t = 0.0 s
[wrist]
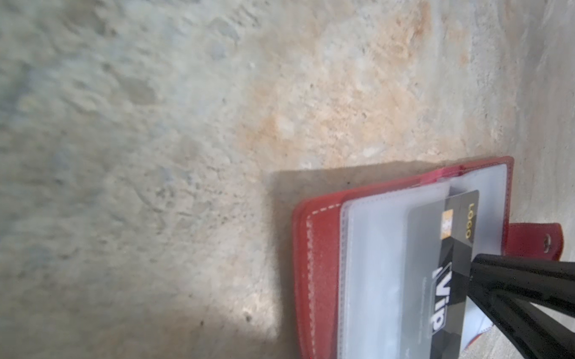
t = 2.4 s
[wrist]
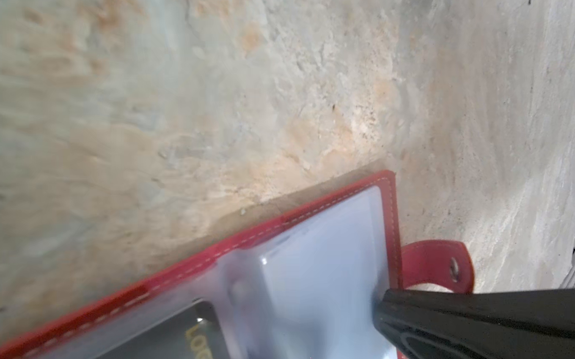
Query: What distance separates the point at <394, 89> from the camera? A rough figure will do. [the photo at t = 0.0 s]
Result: roughly 101 mm
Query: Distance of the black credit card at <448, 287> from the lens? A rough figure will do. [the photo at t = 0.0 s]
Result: roughly 123 mm
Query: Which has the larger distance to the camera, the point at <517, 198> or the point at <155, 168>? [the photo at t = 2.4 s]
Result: the point at <517, 198>
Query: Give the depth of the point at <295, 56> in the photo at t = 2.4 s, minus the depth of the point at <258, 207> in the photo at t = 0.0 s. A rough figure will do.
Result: 22 mm
